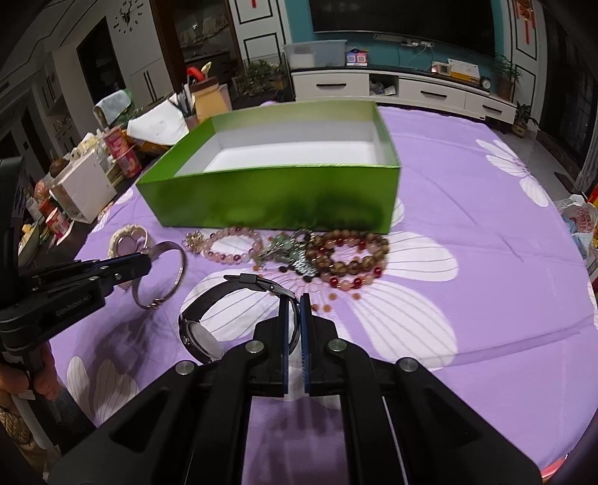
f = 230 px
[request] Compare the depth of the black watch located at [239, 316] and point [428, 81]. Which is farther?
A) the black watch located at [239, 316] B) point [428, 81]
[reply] B)
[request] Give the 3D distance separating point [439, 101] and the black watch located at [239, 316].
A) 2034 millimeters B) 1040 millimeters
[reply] A)
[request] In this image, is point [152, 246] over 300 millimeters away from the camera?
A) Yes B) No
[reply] B)
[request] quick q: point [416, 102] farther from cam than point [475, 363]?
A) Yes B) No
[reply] A)
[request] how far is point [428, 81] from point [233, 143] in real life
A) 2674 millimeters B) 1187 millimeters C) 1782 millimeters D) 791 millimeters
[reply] C)
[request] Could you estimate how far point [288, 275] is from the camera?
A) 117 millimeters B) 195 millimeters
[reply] B)
